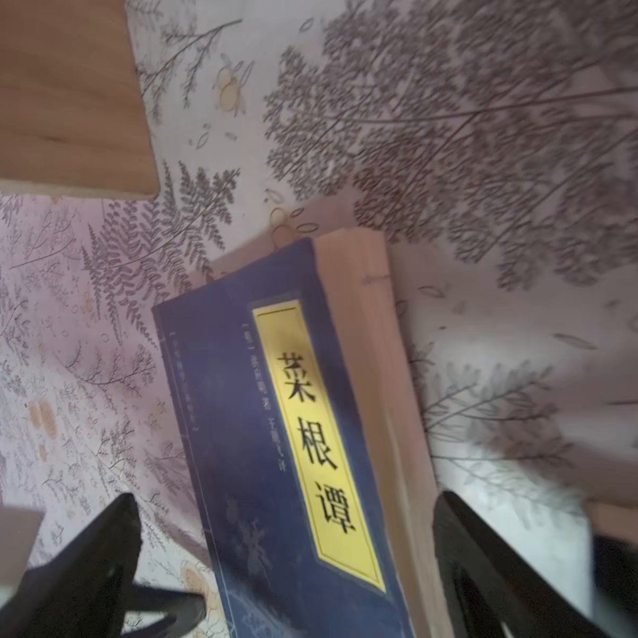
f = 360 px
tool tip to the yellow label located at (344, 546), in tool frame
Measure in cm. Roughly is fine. Right: 2 cm, down: 3 cm and forward: 1 cm
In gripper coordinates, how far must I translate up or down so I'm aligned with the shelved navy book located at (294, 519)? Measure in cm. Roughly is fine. Down: 3 cm
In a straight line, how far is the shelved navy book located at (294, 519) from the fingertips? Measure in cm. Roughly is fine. Approximately 4 cm
